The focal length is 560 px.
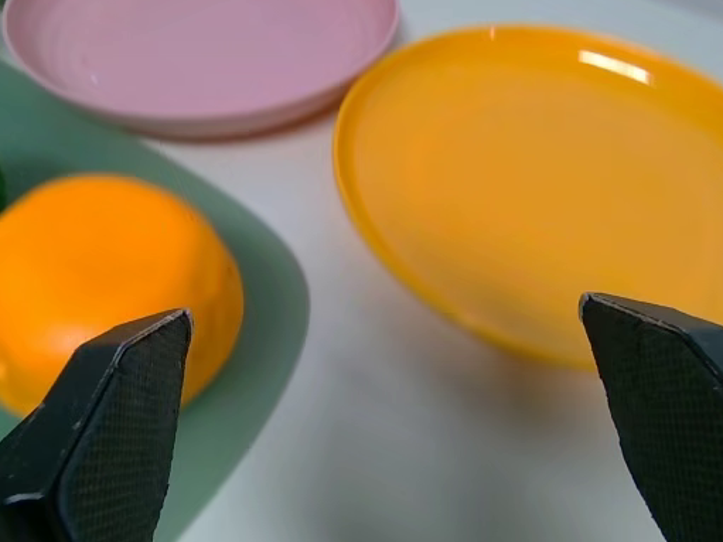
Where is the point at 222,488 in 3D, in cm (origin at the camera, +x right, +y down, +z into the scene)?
(-4.1, 6.5, 16.3)

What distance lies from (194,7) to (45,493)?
0.329 m

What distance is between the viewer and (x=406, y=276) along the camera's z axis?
0.207 metres

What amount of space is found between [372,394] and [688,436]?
0.123m

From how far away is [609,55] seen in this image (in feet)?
0.999

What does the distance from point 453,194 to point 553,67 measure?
11.3 cm

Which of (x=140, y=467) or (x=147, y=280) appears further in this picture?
(x=147, y=280)

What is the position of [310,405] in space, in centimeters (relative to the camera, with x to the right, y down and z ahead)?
(-1.7, 4.5, 18.3)

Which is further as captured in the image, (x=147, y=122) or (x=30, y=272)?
(x=147, y=122)

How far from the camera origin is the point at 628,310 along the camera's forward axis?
90mm

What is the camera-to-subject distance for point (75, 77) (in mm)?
274

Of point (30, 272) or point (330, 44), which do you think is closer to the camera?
point (30, 272)

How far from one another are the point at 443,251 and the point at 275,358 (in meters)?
0.081

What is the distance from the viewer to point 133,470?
71 mm

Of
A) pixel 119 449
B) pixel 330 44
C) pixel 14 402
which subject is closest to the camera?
pixel 119 449

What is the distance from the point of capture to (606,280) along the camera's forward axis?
0.747 ft

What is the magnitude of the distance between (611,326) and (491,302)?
0.387 ft

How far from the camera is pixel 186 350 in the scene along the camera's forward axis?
96 millimetres

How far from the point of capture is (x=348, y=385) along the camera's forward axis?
0.622 feet

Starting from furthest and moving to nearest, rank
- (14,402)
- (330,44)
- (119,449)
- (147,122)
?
(330,44) > (147,122) > (14,402) > (119,449)

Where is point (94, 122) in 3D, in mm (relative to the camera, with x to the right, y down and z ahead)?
(-125, -70, 256)

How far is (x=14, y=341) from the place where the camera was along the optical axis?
125 millimetres

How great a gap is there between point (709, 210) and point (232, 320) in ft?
0.730
